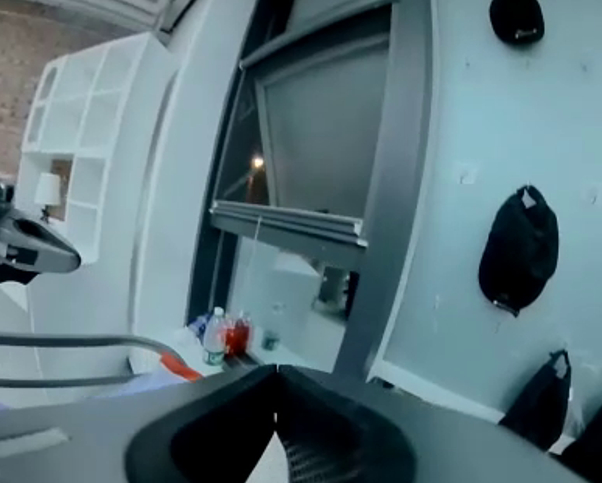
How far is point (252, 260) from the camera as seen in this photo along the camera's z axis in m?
1.209

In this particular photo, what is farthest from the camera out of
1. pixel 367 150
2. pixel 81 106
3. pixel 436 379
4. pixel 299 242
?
pixel 81 106

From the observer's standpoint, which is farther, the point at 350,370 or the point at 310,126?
the point at 310,126

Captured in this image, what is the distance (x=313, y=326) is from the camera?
0.925 metres

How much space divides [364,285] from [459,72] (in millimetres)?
626

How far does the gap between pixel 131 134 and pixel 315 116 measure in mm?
871

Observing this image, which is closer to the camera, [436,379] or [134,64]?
[436,379]

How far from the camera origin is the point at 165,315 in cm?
107.2

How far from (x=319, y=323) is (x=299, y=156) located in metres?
0.746

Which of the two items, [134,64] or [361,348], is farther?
[134,64]

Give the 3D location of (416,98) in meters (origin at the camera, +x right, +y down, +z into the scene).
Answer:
(0.272, -0.330, 0.490)

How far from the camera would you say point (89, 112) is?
0.861 metres

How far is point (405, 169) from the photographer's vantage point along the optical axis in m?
0.504

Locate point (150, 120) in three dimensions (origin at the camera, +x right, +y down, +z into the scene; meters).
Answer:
(-0.772, -0.647, 1.026)

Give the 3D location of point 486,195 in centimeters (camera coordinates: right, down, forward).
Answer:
(42.7, -10.8, 48.0)

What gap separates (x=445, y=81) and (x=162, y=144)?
111.6 cm

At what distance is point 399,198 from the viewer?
1.672ft

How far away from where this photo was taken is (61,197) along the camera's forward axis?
3.345 feet

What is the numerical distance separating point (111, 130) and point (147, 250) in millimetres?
757

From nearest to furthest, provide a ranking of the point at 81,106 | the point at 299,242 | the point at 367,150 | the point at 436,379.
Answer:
the point at 436,379 < the point at 299,242 < the point at 367,150 < the point at 81,106

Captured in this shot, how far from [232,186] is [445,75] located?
983 mm

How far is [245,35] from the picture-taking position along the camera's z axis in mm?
1069

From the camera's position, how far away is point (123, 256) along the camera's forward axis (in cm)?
104.5
